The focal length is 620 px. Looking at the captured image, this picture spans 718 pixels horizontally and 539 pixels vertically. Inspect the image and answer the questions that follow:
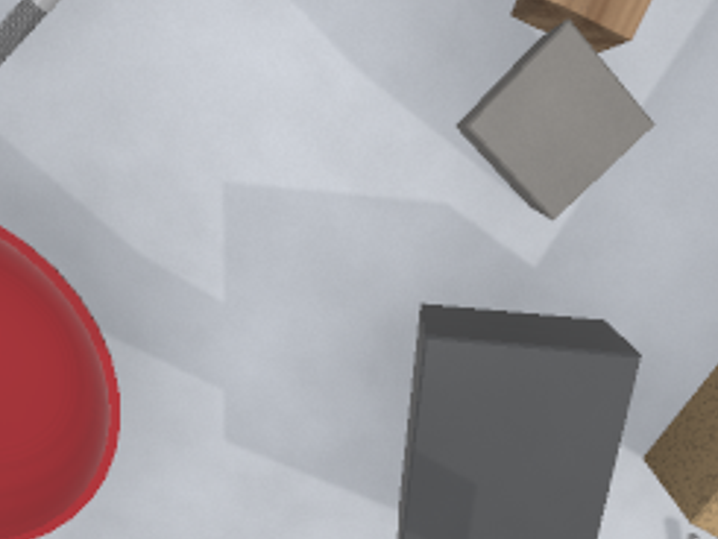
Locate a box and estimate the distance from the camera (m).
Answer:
[511,443], 0.159 m

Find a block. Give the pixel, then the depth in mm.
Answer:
(555, 121), 143 mm

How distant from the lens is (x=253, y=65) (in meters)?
0.18

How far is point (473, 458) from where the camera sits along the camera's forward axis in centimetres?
16.0

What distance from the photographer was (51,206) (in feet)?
0.61

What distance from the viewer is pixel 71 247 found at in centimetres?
18.9
